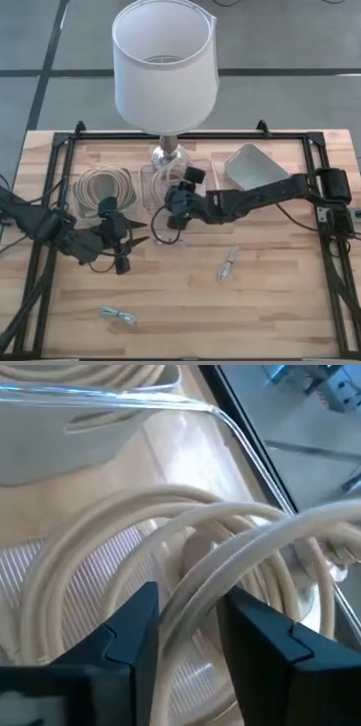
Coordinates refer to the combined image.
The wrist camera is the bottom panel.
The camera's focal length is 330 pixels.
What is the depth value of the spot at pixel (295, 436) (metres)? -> 2.76 meters
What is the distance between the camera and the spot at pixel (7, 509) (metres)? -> 0.19 meters
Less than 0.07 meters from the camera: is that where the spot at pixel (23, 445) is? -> no
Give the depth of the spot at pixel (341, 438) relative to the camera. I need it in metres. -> 3.29 meters
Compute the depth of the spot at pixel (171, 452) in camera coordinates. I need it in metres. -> 0.31 meters
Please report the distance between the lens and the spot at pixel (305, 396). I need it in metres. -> 3.27 meters
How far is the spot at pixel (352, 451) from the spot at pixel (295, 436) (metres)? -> 0.91 meters
